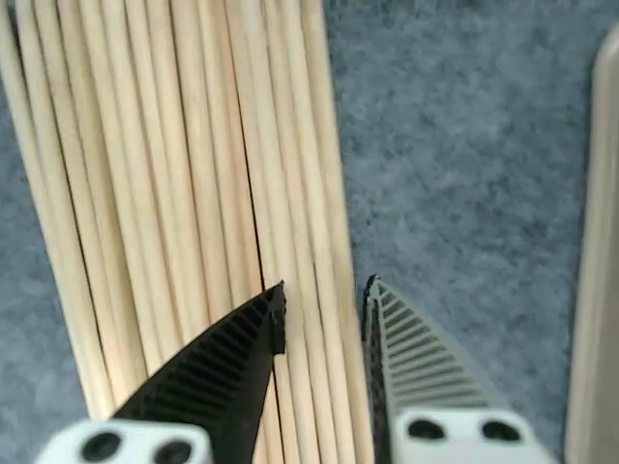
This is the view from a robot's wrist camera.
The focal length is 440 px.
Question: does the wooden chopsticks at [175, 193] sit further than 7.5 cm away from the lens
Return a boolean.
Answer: true

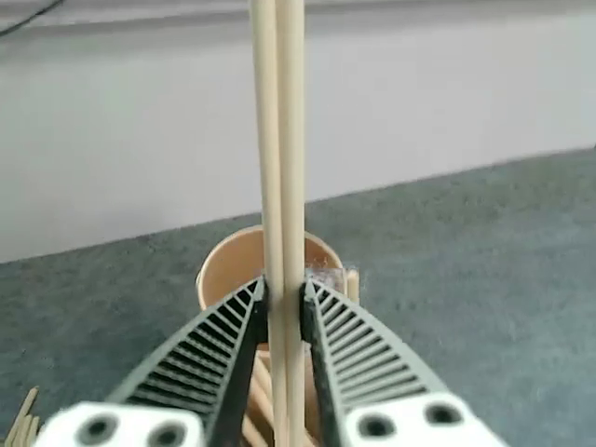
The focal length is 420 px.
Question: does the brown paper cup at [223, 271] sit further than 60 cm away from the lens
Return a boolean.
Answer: false

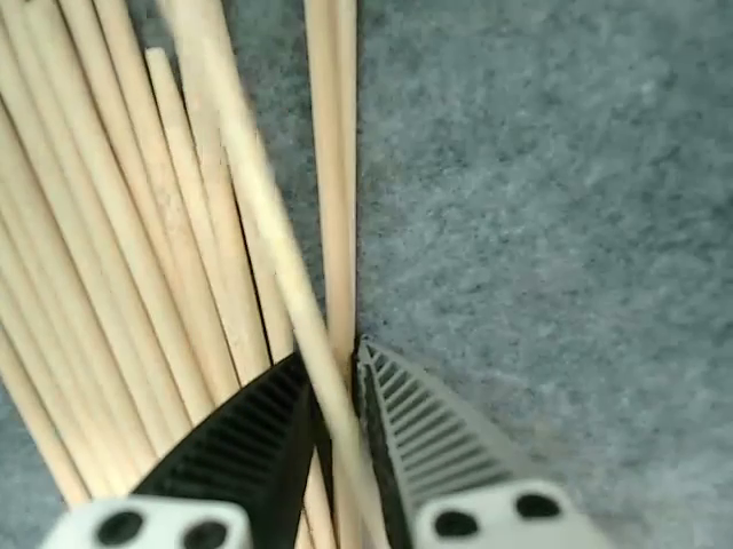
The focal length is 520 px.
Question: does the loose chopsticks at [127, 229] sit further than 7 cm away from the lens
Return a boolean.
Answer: true

